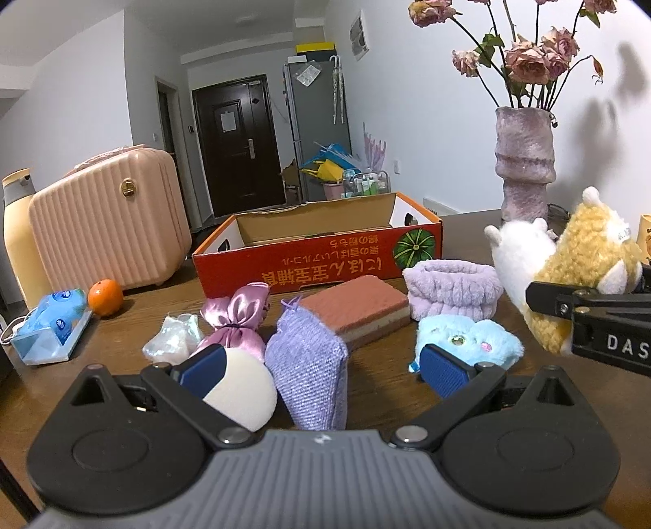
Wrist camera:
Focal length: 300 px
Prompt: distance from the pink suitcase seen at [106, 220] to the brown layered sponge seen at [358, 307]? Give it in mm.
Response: ~429 mm

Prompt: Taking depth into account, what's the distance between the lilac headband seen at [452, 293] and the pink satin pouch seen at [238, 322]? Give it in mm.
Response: About 196 mm, straight-line.

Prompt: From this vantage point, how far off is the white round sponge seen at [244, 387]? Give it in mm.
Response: About 186 mm.

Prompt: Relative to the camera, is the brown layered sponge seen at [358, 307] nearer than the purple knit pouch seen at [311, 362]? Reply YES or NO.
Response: NO

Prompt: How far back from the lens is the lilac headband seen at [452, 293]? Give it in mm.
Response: About 268 mm from the camera.

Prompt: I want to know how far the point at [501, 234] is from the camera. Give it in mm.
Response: Maybe 201 mm.

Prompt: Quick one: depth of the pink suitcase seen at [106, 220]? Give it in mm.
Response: I'd estimate 407 mm.

